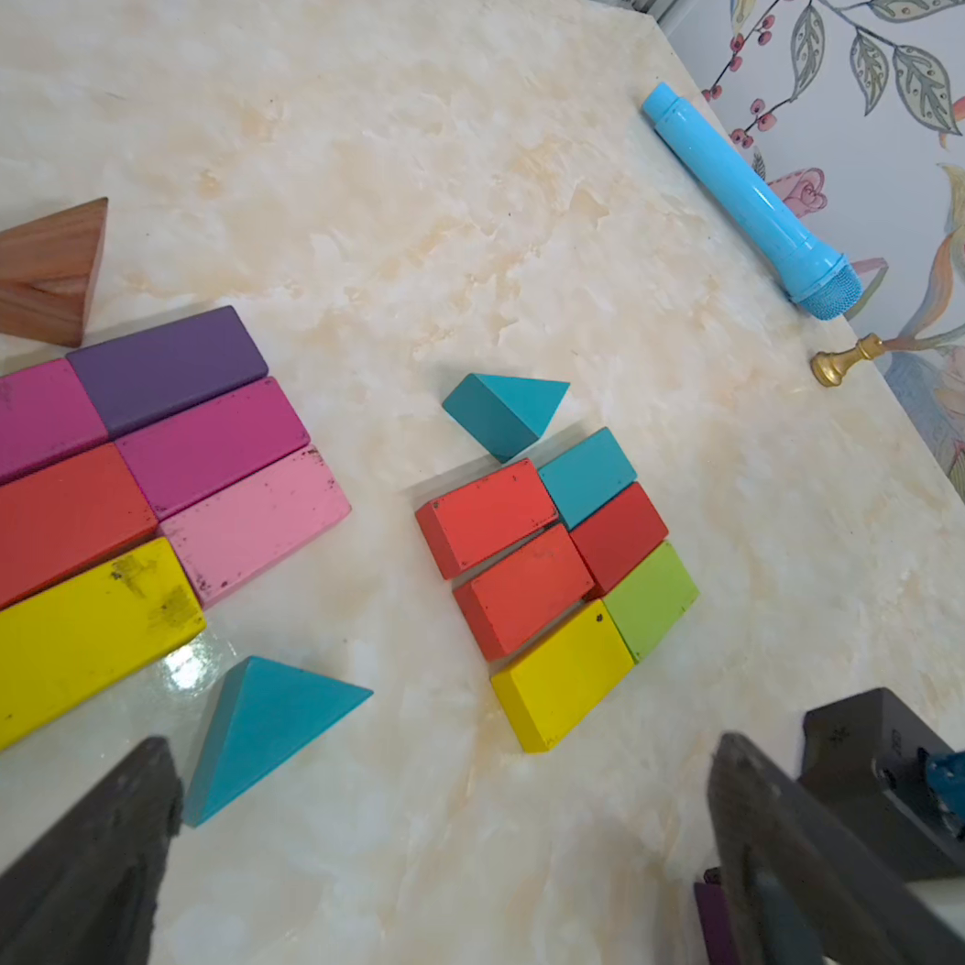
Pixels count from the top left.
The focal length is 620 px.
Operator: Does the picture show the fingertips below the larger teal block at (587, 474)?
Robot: Yes.
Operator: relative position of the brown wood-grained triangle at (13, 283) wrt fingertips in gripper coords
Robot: Left 5.2 inches, then up 1.5 inches, then forward 4.8 inches.
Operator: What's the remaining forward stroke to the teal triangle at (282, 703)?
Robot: Approximately 2.4 inches.
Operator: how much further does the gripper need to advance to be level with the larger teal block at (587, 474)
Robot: Approximately 7.7 inches.
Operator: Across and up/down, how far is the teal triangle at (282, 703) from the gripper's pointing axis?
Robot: Left 1.9 inches, then down 2.3 inches.
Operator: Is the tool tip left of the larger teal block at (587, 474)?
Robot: Yes.
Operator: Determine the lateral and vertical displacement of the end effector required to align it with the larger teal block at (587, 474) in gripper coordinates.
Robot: Right 2.7 inches, then down 2.7 inches.
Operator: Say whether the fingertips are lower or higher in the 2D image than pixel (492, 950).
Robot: Higher.
